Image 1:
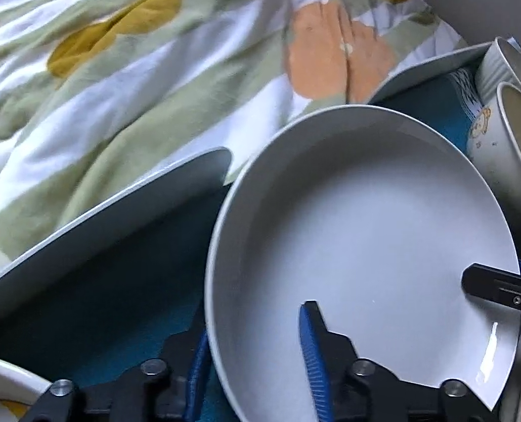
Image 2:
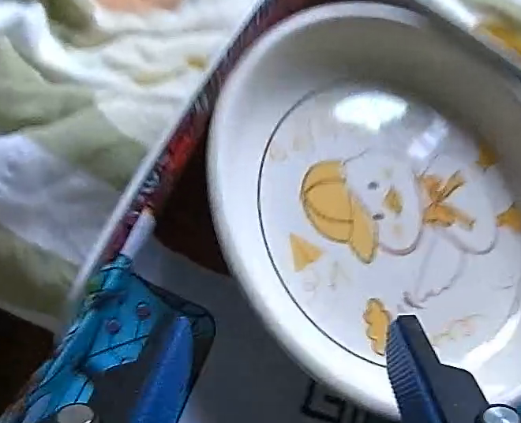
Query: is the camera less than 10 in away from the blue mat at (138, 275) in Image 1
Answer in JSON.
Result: {"result": true}
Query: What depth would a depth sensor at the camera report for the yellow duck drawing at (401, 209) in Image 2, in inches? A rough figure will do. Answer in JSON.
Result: {"result_in": 8}
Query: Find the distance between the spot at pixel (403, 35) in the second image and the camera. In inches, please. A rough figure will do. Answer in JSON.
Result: {"result_in": 8}
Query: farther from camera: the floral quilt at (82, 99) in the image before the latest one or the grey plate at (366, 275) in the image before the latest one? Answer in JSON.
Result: {"result": "floral quilt"}
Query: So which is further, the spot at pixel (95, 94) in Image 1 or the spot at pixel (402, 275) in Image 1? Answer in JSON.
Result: {"result": "spot at pixel (95, 94) in Image 1"}
